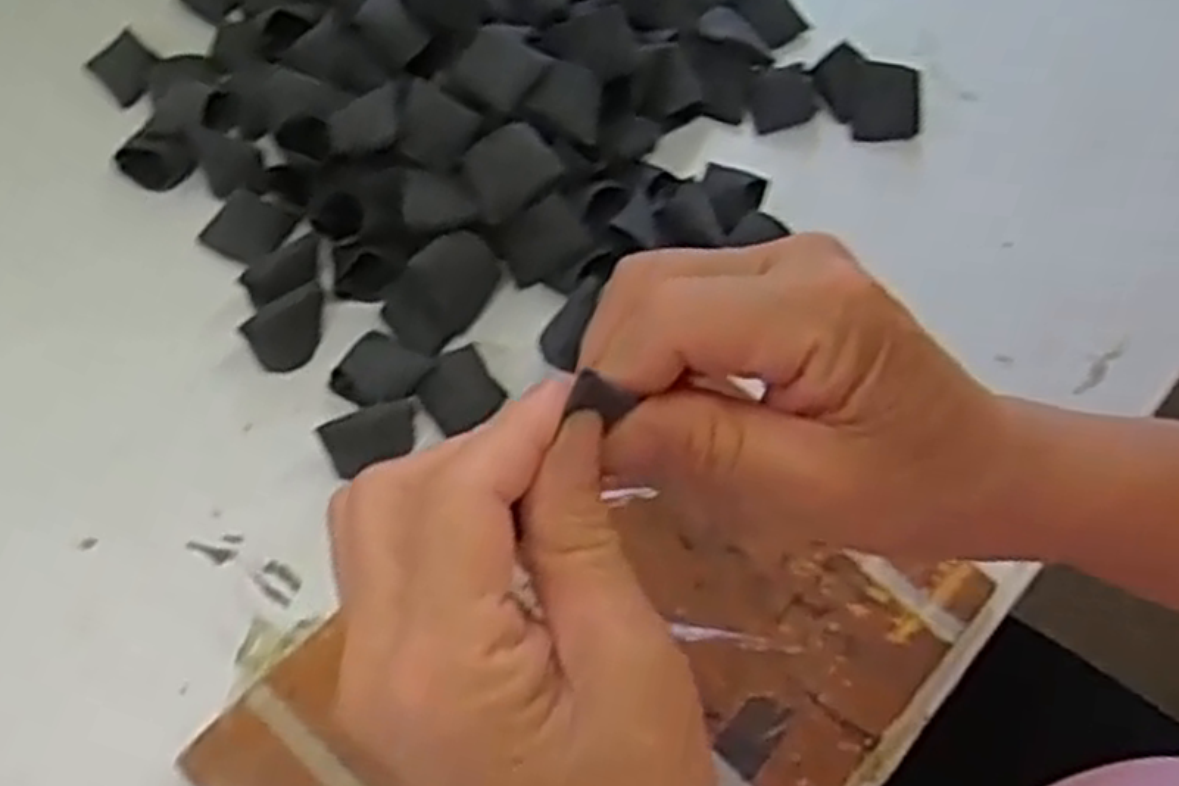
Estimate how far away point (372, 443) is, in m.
0.483
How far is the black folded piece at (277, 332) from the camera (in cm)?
52.4
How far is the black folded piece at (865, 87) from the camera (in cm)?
61.3
